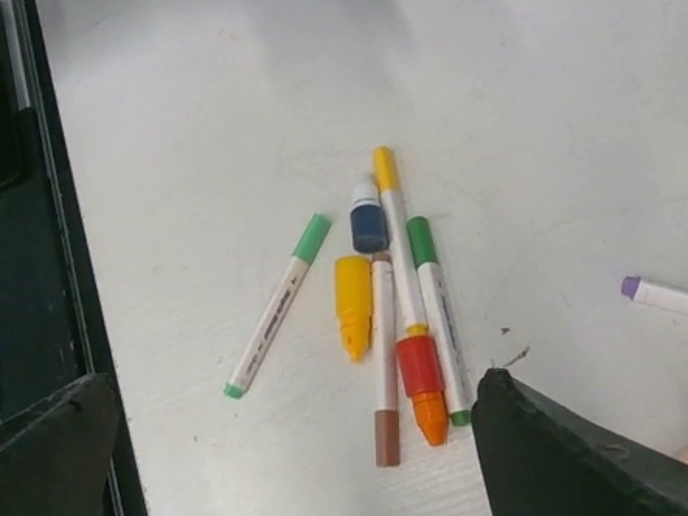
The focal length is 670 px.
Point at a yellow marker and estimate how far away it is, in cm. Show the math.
Position in the image: (350, 268)
Edges: (354, 257), (354, 361)
Size in pixels = 361 - 257 = 104 px
True size ≈ 6.1 cm
Depth = focal length × true size / size in pixels = 670 × 6.1 / 104 = 39.3 cm
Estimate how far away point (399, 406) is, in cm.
38.1
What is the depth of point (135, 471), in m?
0.415
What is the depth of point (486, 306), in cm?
38.3
